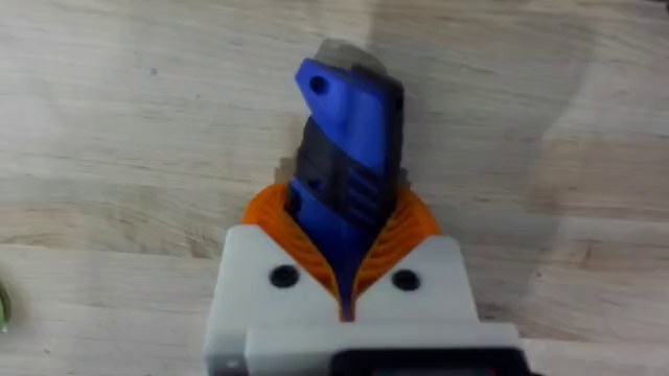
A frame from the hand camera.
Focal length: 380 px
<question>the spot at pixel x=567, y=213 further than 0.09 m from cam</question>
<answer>Yep</answer>
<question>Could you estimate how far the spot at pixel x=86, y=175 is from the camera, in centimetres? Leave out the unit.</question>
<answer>20.8</answer>
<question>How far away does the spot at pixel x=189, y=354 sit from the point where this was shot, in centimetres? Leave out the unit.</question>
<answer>26.3</answer>
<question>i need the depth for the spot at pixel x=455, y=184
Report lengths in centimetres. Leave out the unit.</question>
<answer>20.2</answer>
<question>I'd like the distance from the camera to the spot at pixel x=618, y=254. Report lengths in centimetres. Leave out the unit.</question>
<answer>21.7</answer>
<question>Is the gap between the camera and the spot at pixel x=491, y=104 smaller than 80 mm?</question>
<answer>Nope</answer>
